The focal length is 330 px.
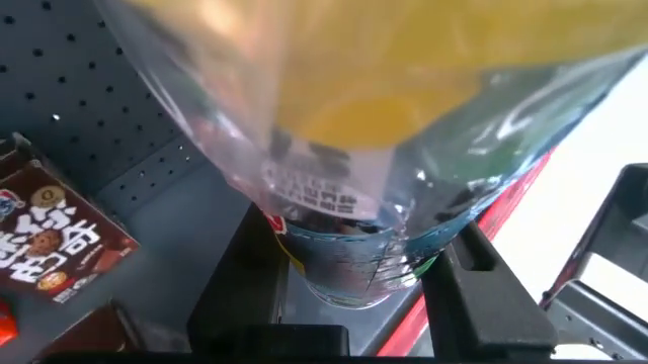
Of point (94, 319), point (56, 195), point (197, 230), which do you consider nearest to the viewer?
point (94, 319)

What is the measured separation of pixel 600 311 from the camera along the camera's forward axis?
37.3 cm

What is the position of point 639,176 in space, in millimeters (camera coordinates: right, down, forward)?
(441, -16, 457)

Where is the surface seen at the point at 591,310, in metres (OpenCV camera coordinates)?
(0.309, 0.142, 0.378)

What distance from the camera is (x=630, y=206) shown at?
434 mm

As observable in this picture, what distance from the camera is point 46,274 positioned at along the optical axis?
0.890 ft

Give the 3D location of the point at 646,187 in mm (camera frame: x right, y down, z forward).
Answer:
(438, 0, 445)

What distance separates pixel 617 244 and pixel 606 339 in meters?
0.119

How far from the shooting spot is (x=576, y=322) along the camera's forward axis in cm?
38.4

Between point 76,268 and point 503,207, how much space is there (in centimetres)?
44.3

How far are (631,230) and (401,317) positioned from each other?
13.96 inches

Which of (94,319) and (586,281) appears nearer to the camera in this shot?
(94,319)

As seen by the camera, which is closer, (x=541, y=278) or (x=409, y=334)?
(x=409, y=334)

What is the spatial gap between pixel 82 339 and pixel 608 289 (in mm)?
496

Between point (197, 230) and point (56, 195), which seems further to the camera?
point (197, 230)

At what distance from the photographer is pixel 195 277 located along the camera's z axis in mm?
319

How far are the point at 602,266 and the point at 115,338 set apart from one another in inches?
19.50

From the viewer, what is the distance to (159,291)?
309 millimetres

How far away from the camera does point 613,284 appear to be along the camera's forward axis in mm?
380

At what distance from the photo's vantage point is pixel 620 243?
0.410 meters

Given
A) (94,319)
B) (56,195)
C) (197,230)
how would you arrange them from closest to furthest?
(94,319), (56,195), (197,230)

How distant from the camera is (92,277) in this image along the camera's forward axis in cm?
30.8
